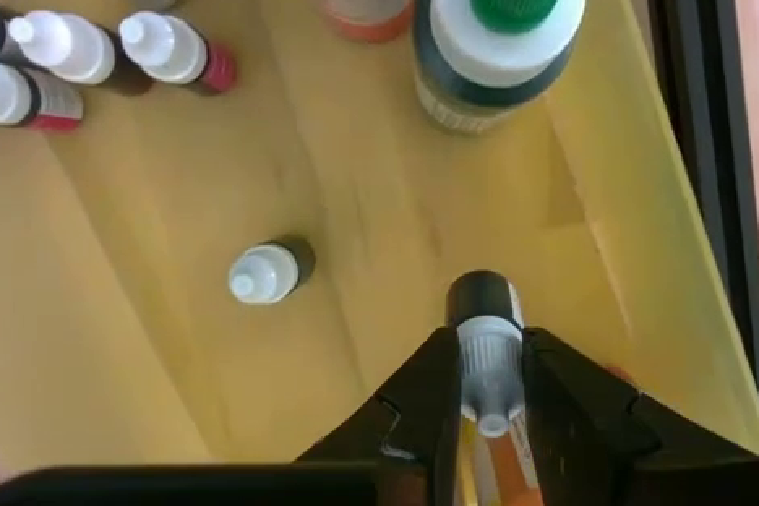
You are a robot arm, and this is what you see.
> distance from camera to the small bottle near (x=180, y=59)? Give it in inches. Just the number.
5.8
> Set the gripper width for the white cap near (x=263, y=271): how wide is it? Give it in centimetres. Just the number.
2.1
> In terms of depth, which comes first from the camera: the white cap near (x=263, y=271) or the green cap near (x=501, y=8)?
green cap
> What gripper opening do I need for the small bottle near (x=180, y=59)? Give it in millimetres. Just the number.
17
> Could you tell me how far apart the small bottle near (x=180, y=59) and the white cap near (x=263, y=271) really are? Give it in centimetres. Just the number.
6.4
